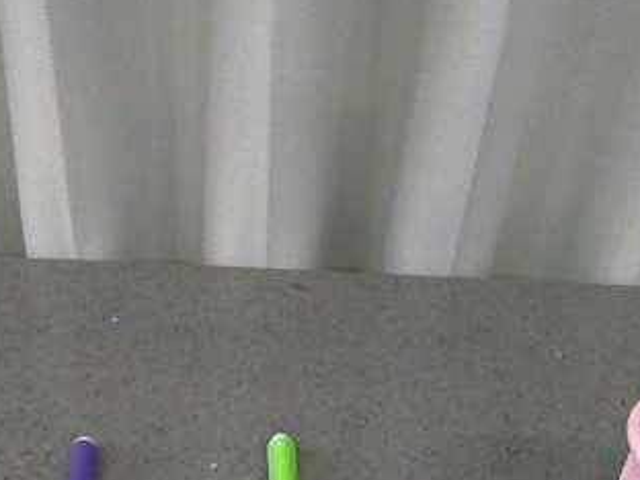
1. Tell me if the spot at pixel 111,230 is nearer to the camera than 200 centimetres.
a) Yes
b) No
a
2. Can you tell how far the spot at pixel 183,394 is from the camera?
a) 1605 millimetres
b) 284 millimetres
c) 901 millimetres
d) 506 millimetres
d
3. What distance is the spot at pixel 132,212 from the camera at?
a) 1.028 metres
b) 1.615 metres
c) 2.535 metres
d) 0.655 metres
d
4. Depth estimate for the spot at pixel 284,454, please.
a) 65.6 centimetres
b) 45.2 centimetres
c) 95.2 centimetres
b
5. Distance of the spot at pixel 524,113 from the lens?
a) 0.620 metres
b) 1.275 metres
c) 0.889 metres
a
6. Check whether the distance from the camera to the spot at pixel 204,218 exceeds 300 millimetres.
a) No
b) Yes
b
